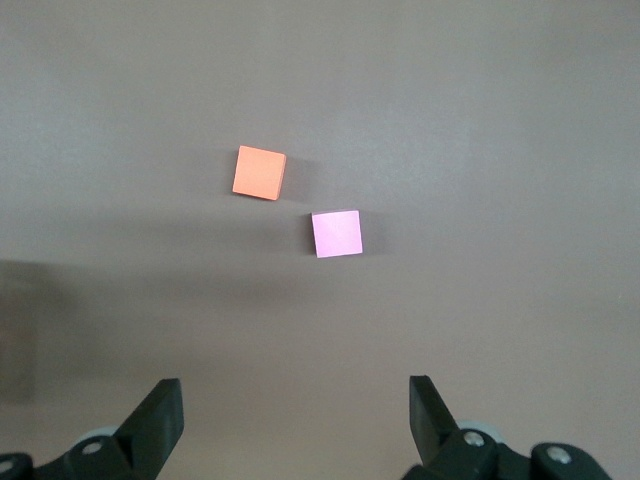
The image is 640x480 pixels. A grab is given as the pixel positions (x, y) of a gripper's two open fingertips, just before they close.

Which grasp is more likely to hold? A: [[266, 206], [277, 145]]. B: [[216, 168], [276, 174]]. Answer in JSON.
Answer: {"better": "A", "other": "finger_hits_object"}

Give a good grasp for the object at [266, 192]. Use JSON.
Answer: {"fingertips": [[233, 168], [290, 179]]}

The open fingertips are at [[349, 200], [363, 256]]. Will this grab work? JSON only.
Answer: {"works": true}

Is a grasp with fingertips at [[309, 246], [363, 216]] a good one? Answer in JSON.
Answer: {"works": true}

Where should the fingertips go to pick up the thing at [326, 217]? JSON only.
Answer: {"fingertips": [[307, 234], [365, 228]]}

